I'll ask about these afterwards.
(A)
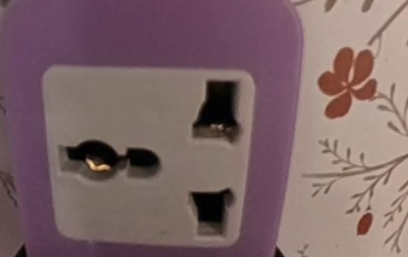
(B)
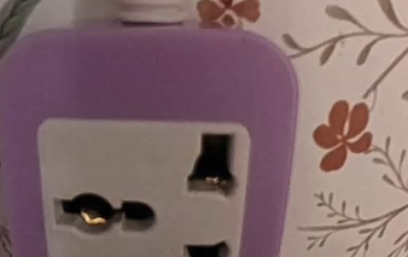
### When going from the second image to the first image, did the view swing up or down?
Down.

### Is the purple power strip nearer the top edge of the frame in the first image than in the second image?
Yes.

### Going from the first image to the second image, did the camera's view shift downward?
No.

